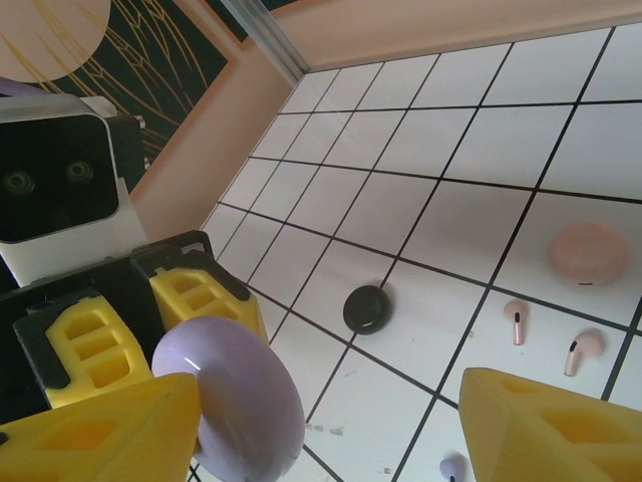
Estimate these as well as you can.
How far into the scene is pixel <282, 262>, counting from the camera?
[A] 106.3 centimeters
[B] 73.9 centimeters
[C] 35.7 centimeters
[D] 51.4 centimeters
[D] 51.4 centimeters
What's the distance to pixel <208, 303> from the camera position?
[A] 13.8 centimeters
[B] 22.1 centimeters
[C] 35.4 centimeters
[A] 13.8 centimeters
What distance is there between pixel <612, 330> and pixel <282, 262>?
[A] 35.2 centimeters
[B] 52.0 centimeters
[A] 35.2 centimeters
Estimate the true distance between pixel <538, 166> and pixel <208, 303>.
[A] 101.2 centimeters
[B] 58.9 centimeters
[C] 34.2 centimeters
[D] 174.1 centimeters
[C] 34.2 centimeters
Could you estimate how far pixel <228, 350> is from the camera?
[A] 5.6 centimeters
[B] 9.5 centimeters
[B] 9.5 centimeters
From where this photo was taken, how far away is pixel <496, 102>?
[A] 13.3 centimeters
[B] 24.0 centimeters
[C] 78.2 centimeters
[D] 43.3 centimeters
[D] 43.3 centimeters
